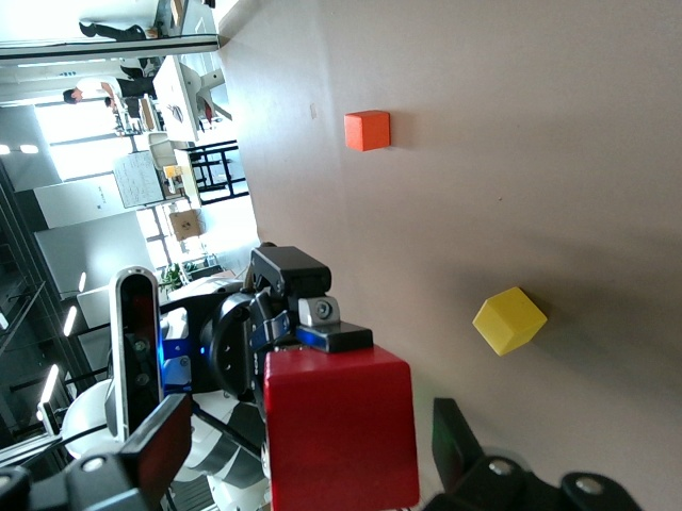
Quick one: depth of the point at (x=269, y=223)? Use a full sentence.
In this image, the depth of the point at (x=269, y=223) is roughly 54.3 in.

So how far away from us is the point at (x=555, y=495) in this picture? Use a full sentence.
In camera coordinates, the point at (x=555, y=495) has a depth of 3.9 in.

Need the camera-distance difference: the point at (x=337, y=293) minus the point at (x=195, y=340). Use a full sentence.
Along the optical axis, the point at (x=337, y=293) is offset behind the point at (x=195, y=340) by 27.9 in.

